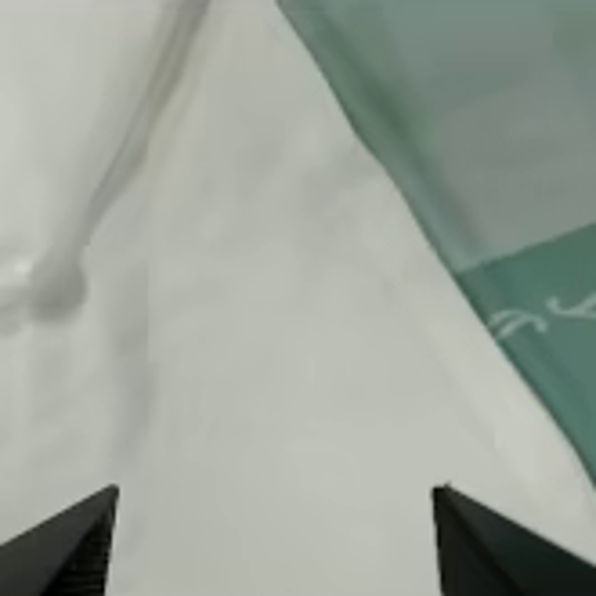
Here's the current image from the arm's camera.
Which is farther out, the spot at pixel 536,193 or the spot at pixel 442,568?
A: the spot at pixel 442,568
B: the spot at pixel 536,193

B

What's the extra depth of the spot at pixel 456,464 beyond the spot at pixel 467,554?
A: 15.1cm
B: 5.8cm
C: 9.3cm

C

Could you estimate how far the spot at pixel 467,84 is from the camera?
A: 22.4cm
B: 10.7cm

A

